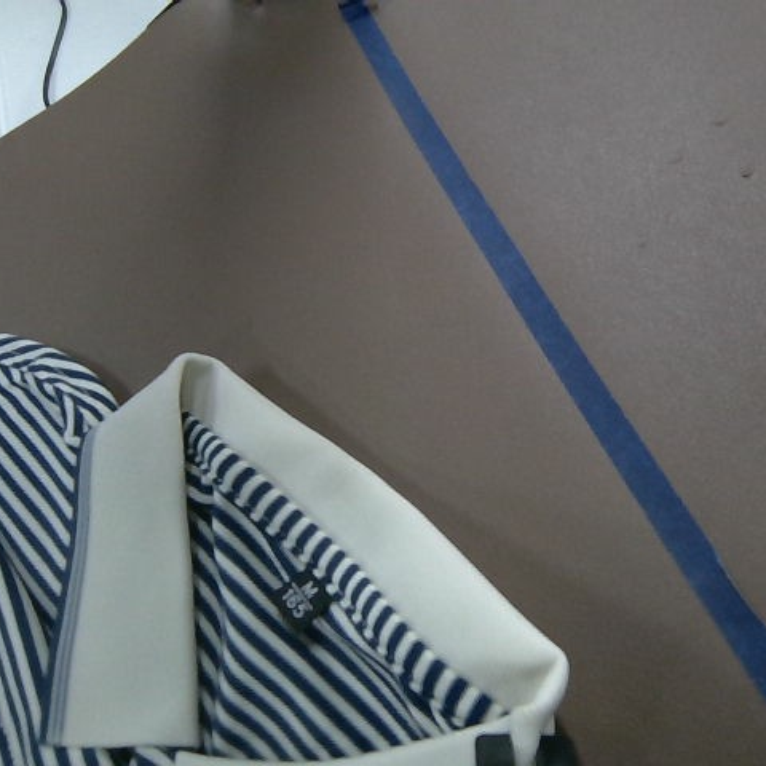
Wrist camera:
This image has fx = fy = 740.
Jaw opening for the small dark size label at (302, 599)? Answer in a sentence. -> For the small dark size label at (302, 599), the width is 1.4 centimeters.
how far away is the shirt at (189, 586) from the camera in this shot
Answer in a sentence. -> Judging by eye, the shirt at (189, 586) is 20.9 centimeters from the camera.
